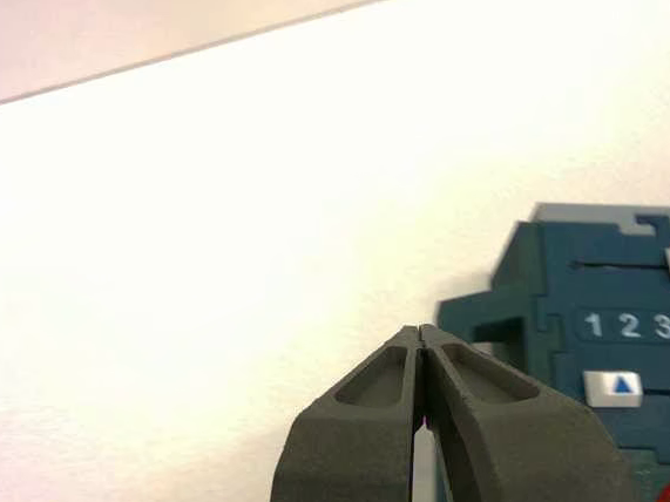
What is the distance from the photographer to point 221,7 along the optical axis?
38.6 centimetres

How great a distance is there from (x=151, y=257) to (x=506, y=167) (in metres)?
0.24

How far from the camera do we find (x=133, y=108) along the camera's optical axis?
1.281 ft

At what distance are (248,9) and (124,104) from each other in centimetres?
11.6

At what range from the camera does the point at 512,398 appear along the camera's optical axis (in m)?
0.09

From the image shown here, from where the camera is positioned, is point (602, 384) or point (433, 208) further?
point (433, 208)

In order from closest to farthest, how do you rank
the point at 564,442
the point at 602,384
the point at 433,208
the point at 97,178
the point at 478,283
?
the point at 564,442
the point at 602,384
the point at 478,283
the point at 433,208
the point at 97,178

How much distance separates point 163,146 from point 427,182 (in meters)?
0.19

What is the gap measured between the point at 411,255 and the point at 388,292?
0.03 m

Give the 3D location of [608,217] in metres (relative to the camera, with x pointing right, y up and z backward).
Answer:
(0.128, 0.016, -0.226)

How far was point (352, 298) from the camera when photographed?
12.37 inches

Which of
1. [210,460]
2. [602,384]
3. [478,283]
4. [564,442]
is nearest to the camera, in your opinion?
[564,442]

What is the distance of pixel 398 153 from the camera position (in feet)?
1.16

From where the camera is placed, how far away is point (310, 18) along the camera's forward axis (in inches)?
16.26

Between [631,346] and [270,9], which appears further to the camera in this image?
[270,9]

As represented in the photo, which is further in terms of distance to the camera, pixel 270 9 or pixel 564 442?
pixel 270 9

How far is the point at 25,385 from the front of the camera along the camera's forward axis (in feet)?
1.02

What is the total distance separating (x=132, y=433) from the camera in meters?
0.29

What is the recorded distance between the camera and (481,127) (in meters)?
0.36

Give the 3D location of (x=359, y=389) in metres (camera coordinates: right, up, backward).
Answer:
(0.005, -0.026, -0.094)

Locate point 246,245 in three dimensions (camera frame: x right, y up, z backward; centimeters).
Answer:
(-5.5, 0.3, -33.5)

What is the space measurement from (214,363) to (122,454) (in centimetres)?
6.7

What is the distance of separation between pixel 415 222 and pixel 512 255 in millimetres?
99
